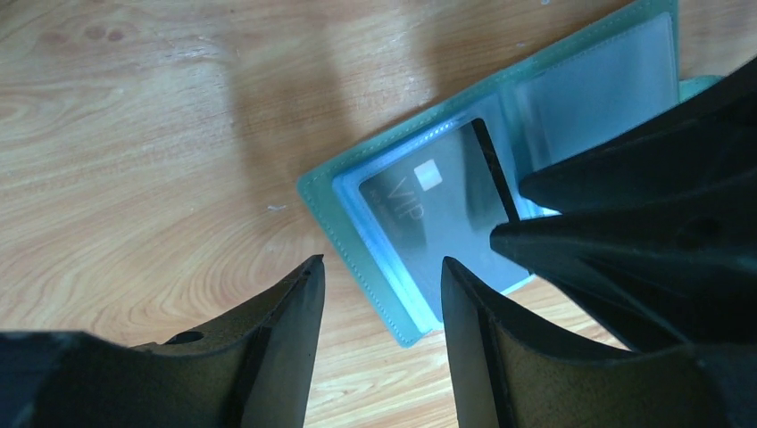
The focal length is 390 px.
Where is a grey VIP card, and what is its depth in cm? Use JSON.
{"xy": [432, 196], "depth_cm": 16.0}
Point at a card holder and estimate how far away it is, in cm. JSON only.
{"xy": [408, 200], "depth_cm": 15.9}
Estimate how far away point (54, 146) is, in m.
0.126
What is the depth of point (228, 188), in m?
0.145
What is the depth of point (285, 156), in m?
0.144
